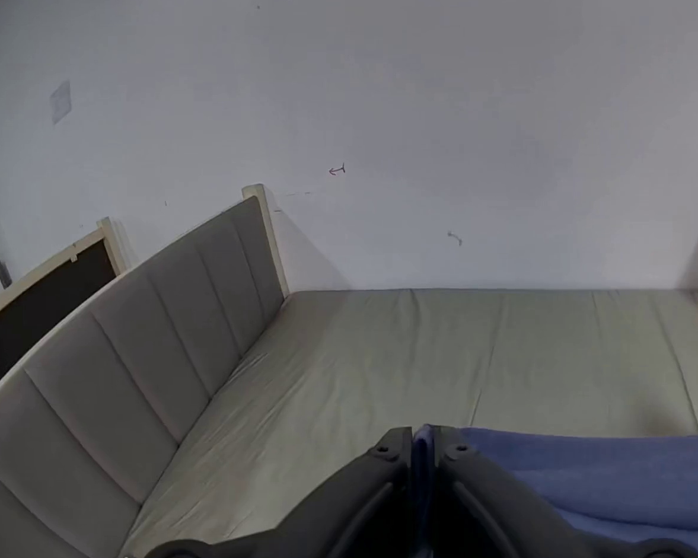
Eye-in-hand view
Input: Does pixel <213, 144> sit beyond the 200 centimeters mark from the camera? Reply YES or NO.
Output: NO
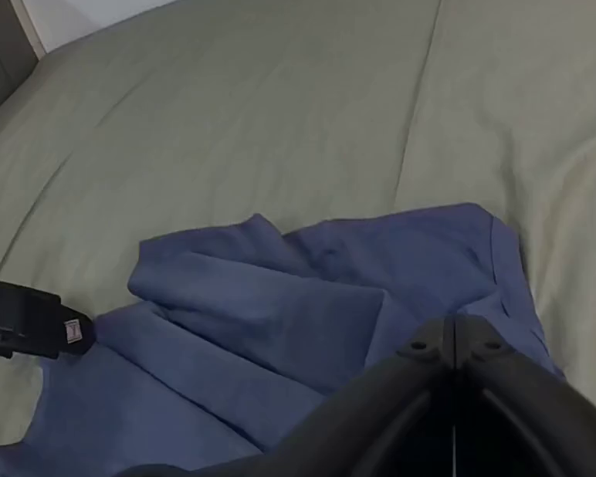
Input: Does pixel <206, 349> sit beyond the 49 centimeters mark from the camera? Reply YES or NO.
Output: NO
